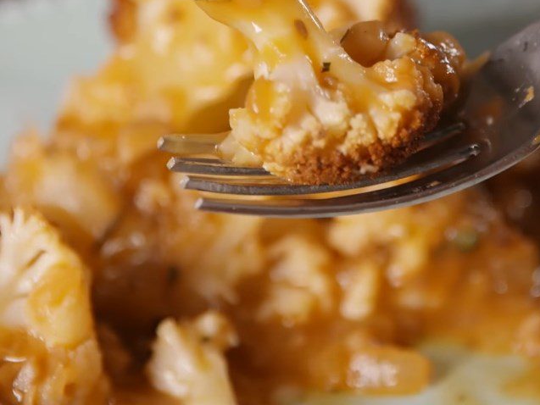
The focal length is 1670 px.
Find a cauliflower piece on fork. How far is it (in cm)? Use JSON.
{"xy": [317, 73], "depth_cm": 24.3}
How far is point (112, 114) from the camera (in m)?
0.31
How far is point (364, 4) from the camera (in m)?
0.30
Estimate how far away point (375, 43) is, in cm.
25.0
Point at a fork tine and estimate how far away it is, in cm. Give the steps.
Pixel: (259, 173)
Edges: (170, 168), (463, 130)
Apparent size = √((463 - 170)² + (168 - 130)²) = 295 px
True size ≈ 4.5 cm
Distance from the camera = focal length × true size / apparent size = 1670 × 4.5 / 295 = 25.5 cm
